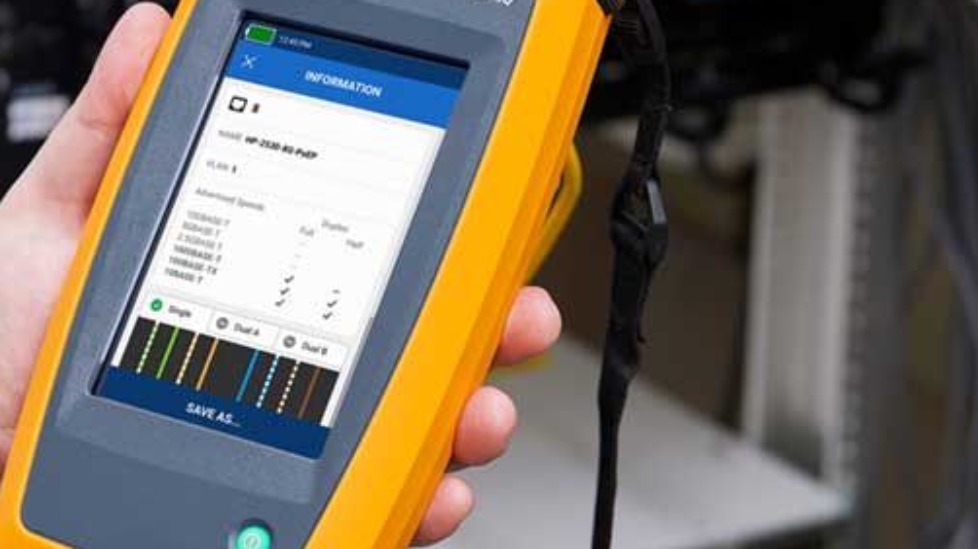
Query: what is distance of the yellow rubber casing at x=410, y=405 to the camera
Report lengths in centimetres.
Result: 77.7 centimetres
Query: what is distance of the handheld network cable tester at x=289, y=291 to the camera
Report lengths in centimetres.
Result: 80.1 centimetres
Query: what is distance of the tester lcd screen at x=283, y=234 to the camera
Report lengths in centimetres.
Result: 80.5 centimetres
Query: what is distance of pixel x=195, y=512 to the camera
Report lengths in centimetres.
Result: 78.2 centimetres
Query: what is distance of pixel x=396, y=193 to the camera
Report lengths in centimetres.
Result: 79.7 centimetres
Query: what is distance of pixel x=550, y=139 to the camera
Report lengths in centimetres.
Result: 78.8 centimetres
